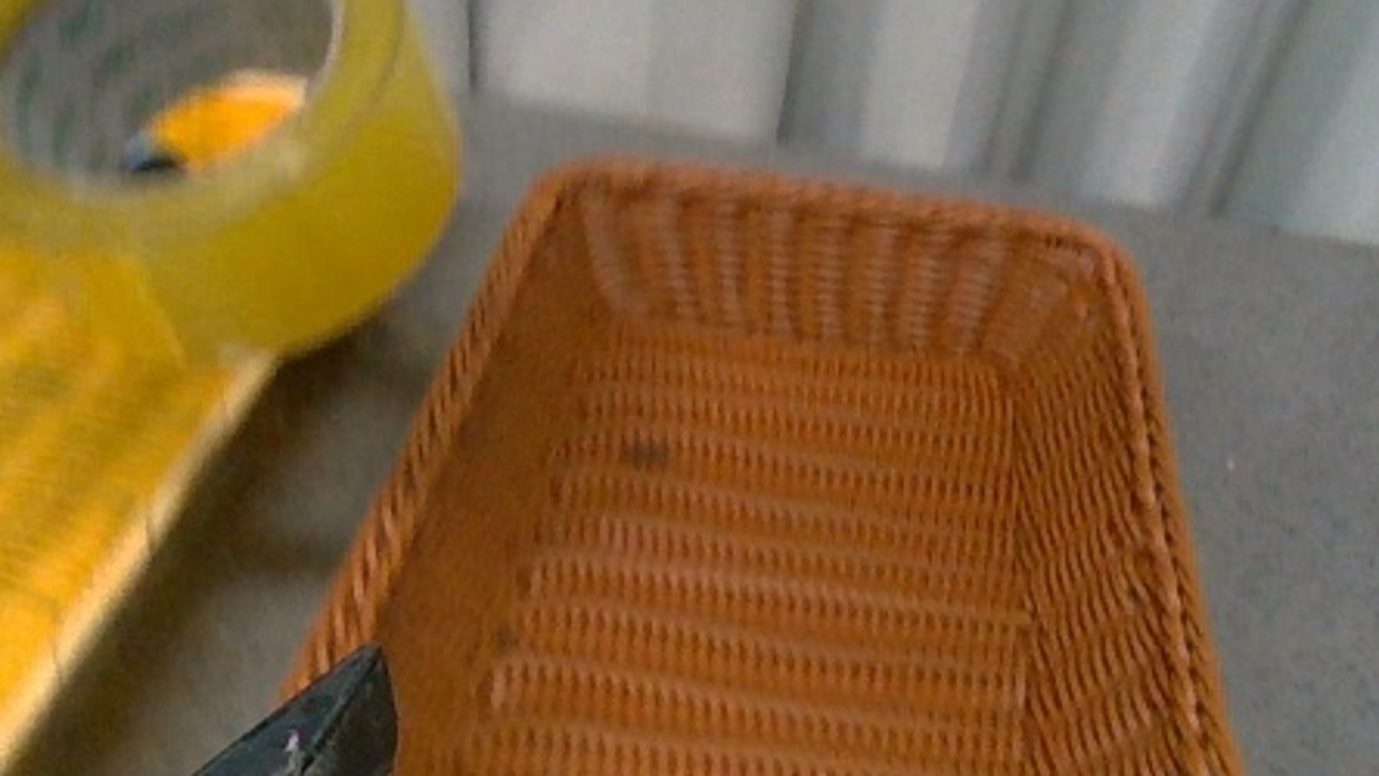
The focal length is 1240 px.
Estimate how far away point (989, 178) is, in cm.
68.7
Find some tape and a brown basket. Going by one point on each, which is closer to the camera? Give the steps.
Tape: at (268, 246), depth ≈ 27.9 cm
Brown basket: at (771, 585), depth ≈ 41.8 cm
Compare the depths: 27.9 < 41.8
Closer to the camera: tape
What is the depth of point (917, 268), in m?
0.513
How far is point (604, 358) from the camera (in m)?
0.496
